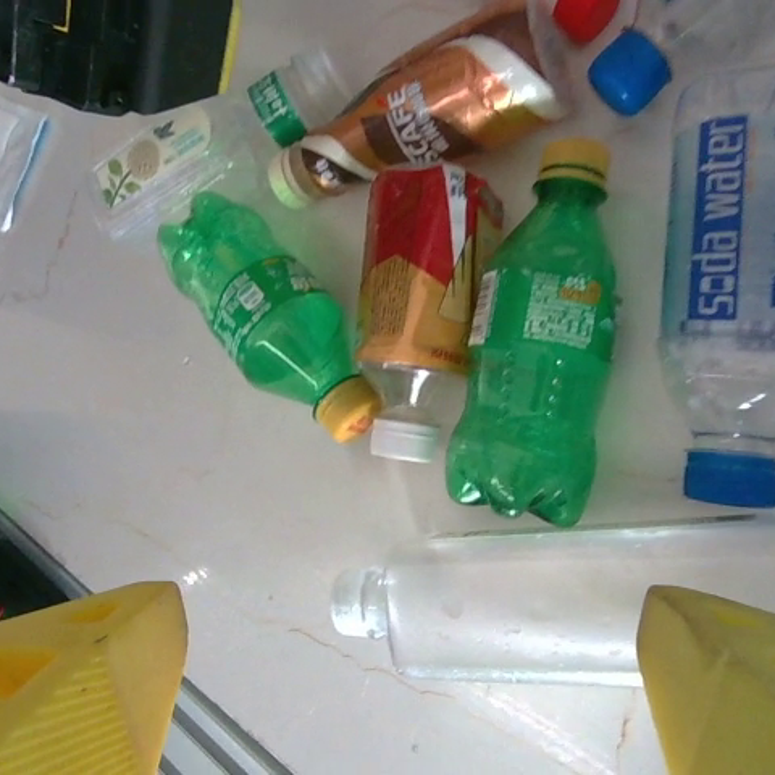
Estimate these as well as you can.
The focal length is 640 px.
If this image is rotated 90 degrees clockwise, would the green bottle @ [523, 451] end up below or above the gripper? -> Below.
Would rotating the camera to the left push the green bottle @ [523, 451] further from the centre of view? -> Yes.
